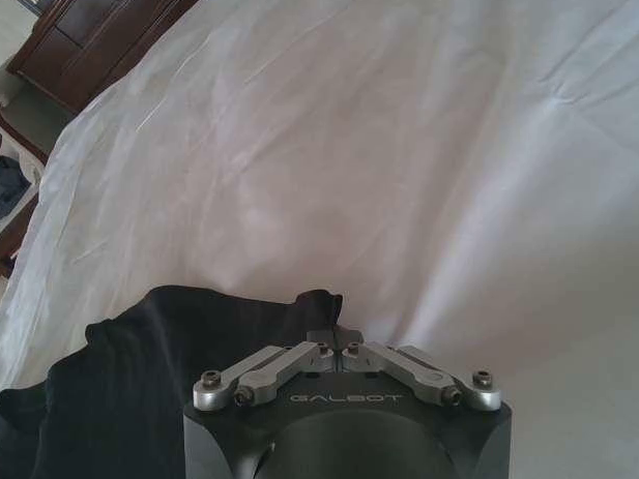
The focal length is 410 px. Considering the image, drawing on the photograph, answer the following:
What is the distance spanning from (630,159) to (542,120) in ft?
0.184

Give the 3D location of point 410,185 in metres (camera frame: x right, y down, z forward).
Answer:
(0.065, -0.038, 0.290)

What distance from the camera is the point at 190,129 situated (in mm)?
594

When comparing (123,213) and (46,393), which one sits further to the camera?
(123,213)

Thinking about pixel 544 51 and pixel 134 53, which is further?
pixel 134 53

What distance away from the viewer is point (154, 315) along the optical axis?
0.361m

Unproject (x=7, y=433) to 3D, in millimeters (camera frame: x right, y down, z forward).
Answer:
(-338, 211, 427)

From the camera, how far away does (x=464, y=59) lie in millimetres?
318

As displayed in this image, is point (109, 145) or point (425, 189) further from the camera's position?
point (109, 145)

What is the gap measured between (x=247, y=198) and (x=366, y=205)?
0.145 meters

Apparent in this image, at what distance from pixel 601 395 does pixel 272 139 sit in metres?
0.353

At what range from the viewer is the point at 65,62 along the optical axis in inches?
94.56

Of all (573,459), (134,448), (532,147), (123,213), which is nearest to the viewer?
(573,459)

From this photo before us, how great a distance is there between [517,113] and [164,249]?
1.221ft

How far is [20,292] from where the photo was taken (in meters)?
0.752

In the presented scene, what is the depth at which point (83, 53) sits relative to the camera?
94.36 inches

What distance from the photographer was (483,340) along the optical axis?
0.209 meters

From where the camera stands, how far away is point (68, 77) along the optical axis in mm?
2453

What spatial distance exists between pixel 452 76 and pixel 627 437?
0.855 feet

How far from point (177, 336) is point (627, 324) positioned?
0.983 ft

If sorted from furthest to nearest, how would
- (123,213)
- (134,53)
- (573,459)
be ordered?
(134,53)
(123,213)
(573,459)

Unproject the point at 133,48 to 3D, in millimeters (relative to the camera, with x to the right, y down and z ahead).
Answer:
(-1138, -1170, 2444)

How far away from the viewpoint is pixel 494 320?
0.692 ft
